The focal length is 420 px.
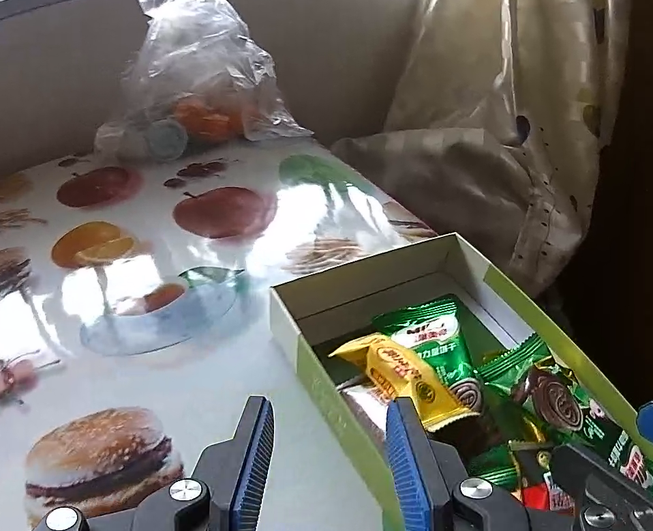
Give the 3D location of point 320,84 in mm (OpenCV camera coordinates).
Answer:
(-10, -283, 617)

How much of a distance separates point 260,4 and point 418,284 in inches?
18.15

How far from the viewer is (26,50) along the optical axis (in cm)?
36.5

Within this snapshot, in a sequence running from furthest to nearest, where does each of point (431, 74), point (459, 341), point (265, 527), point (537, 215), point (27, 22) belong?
point (431, 74), point (537, 215), point (27, 22), point (459, 341), point (265, 527)

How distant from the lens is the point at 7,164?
41.1cm

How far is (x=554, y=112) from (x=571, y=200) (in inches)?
5.31

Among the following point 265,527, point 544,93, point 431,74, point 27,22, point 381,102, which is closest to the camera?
point 265,527

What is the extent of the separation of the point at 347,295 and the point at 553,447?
155 mm

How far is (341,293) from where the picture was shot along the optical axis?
10.46 inches

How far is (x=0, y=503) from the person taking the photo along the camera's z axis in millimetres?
143

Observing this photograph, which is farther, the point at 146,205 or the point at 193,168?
the point at 193,168

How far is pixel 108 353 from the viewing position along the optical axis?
231mm

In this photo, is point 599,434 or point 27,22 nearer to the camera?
point 599,434

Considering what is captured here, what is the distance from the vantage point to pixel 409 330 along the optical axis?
24.9 centimetres

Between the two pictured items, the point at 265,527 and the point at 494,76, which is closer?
the point at 265,527

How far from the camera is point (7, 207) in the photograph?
0.35 metres

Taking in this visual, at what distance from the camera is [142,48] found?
0.36m

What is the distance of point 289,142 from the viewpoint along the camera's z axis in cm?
47.4

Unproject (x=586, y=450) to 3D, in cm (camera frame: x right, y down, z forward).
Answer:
(9.0, 6.2, 11.4)

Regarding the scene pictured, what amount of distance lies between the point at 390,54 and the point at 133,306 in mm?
596

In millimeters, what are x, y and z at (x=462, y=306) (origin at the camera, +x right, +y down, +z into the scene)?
(95, 28, 283)

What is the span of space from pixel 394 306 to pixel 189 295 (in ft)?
0.46

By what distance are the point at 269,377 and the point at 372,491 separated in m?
0.09
